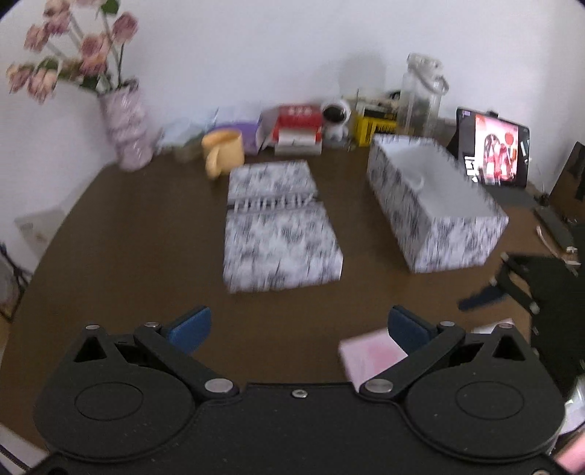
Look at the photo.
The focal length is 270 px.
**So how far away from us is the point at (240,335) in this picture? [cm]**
Maybe 32.2 centimetres.

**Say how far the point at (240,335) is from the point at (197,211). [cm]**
Straight line: 27.8 centimetres.

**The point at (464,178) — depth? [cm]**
Approximately 43.1 centimetres.

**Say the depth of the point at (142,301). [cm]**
Around 35.0 centimetres.

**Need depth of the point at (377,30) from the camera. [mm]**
Looks like 545 millimetres.

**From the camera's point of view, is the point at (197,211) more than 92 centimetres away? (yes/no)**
no

